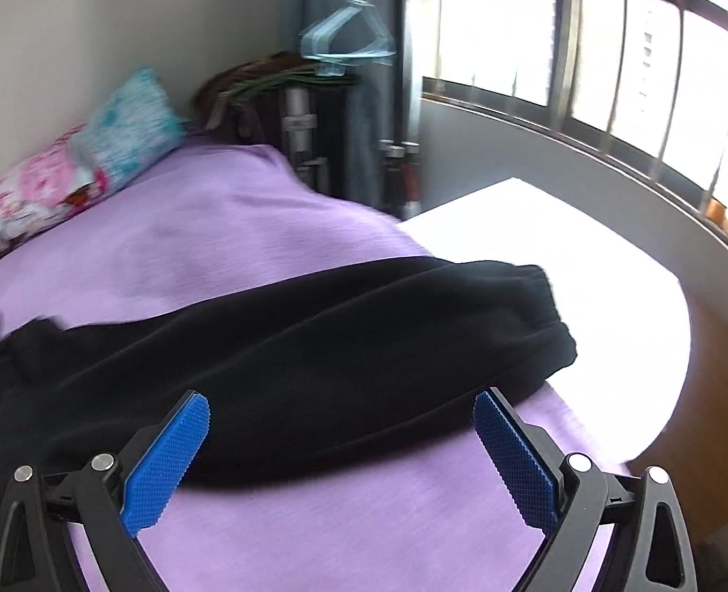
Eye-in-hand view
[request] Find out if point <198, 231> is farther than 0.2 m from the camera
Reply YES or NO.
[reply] YES
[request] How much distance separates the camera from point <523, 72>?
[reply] 0.618 m
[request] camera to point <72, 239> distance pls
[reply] 0.518 m
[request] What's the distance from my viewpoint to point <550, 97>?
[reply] 0.594 m
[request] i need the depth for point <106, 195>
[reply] 0.644 m
